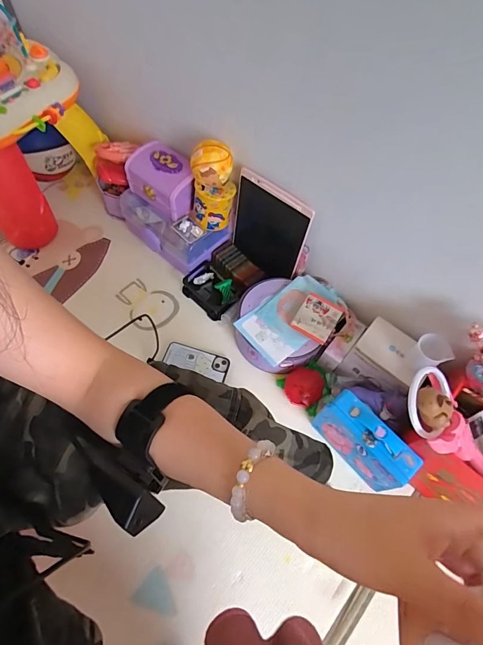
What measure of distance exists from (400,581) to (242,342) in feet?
2.189

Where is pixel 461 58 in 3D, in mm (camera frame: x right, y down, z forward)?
(156, -188, 264)

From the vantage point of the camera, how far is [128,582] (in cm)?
63.3

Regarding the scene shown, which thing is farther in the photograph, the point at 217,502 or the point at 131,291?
the point at 131,291

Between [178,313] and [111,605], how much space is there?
1.952ft

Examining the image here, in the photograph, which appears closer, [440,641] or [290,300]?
[440,641]

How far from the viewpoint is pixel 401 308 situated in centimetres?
72.5

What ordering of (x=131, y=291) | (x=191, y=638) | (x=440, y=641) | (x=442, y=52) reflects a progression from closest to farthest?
(x=440, y=641) → (x=442, y=52) → (x=191, y=638) → (x=131, y=291)

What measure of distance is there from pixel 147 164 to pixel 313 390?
0.655 m

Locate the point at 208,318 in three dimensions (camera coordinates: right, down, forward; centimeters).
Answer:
(-8.5, -1.1, 91.1)

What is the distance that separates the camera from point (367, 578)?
0.195m

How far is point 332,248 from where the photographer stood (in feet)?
2.388

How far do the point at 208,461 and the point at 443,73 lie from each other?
1.121 ft

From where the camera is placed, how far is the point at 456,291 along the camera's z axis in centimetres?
63.1

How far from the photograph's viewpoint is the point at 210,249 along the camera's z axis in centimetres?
93.4

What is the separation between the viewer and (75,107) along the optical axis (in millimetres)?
955

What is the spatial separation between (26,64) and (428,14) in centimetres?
100.9

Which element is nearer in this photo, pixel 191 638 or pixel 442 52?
pixel 442 52

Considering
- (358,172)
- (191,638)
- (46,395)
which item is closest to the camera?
(46,395)

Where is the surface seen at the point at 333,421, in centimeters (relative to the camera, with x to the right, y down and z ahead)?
(16.9, 18.0, 66.5)

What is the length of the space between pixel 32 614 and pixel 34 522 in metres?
0.095

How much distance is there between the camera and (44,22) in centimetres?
98.7

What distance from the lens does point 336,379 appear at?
806 millimetres
